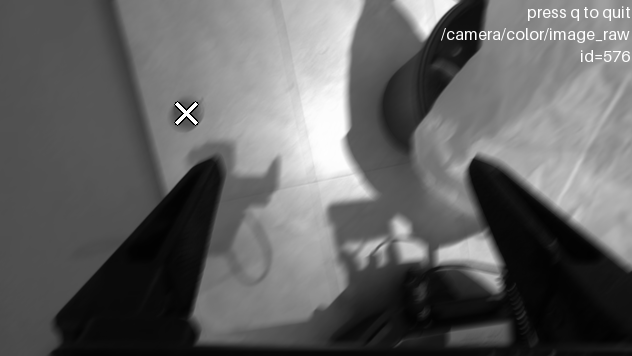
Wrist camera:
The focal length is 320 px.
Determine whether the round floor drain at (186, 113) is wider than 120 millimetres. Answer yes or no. No
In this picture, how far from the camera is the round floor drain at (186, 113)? Approximately 646 millimetres.
